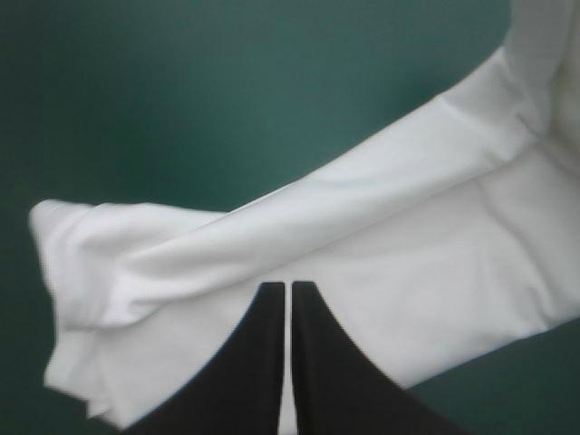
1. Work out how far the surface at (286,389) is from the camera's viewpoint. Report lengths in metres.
Roughly 0.287 metres from the viewpoint.
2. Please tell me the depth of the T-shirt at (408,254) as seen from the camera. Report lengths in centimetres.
That's 27.1 centimetres.
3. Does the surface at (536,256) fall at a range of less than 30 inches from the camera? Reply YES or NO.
YES
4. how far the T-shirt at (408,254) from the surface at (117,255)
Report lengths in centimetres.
That's roughly 19.6 centimetres.
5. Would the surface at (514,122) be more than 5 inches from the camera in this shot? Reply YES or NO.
YES
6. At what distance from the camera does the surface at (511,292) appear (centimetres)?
The depth is 27.6 centimetres.
